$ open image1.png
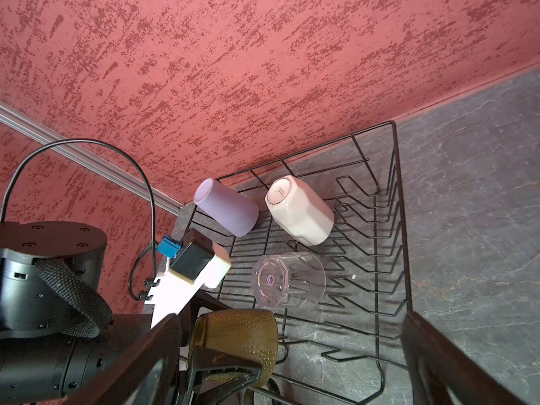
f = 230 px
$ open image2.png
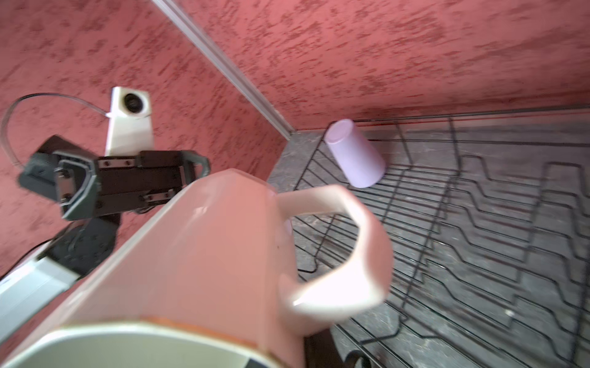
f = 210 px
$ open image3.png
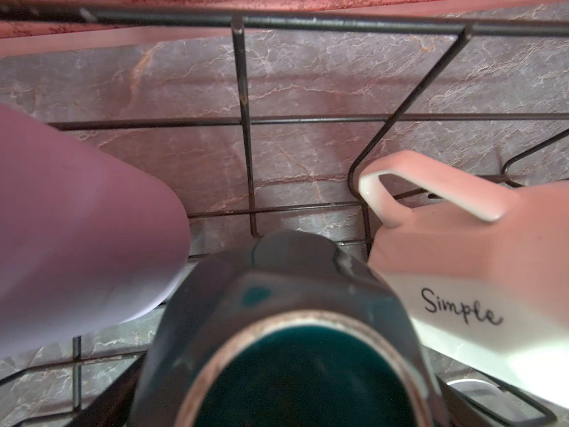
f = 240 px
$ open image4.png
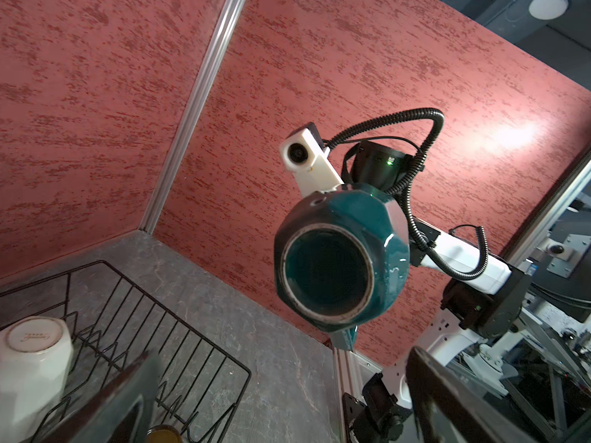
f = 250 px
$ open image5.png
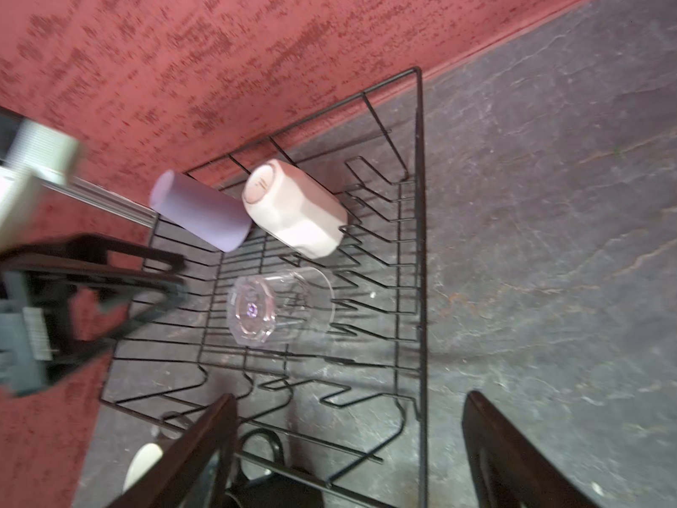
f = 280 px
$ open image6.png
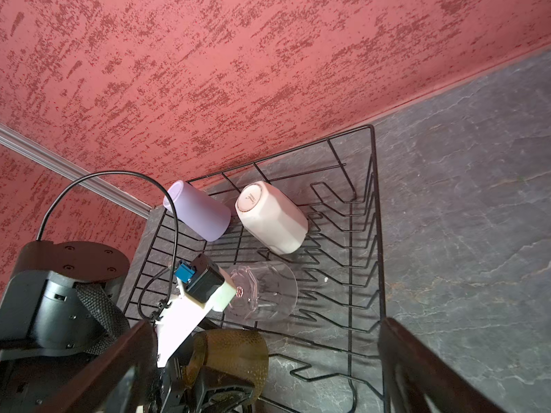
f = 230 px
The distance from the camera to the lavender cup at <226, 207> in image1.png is 48.5cm.
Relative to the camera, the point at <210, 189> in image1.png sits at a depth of 46.8cm.
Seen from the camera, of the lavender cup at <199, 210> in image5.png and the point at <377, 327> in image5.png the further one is the lavender cup at <199, 210> in image5.png.
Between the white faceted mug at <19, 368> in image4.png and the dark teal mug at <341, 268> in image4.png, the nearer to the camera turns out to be the dark teal mug.
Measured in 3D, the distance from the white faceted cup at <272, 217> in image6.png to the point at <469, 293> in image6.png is 24.6cm.
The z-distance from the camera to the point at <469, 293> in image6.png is 28.1cm.
